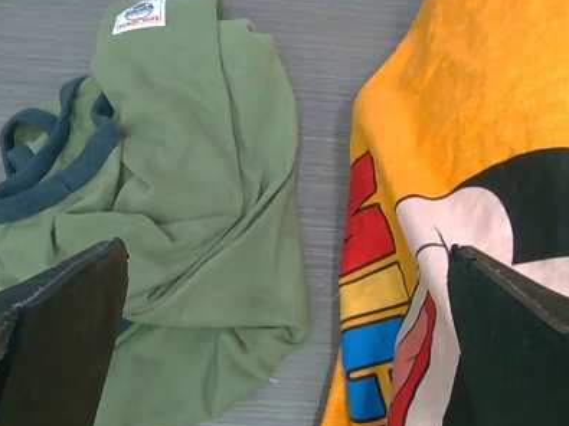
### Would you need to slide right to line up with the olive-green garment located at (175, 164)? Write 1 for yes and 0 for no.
0

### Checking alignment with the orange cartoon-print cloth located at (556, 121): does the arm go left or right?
right

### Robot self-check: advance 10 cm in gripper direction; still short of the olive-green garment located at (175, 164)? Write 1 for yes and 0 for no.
1

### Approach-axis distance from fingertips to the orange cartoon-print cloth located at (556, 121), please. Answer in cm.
The orange cartoon-print cloth located at (556, 121) is 11.6 cm ahead.

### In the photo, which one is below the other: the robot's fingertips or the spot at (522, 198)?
In the photo, the robot's fingertips are below the spot at (522, 198).

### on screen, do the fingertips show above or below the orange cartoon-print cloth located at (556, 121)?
The fingertips appear below the orange cartoon-print cloth located at (556, 121) in the image.

